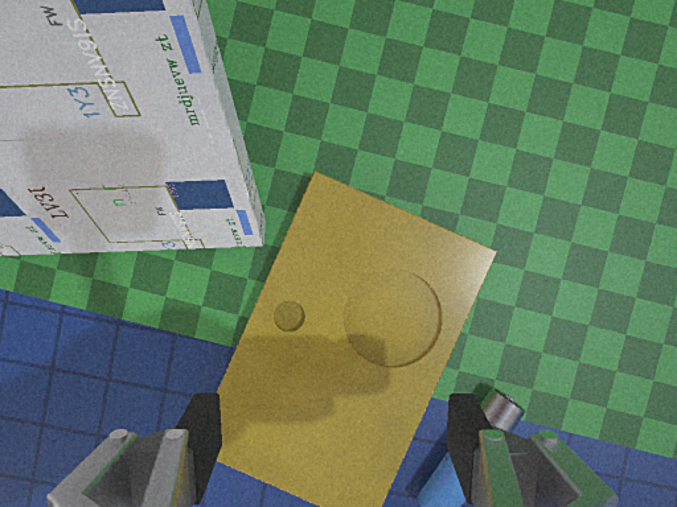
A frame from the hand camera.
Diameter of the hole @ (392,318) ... 5 cm
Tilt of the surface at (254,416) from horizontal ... 0°
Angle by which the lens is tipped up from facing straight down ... 2°
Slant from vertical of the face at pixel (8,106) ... 33°
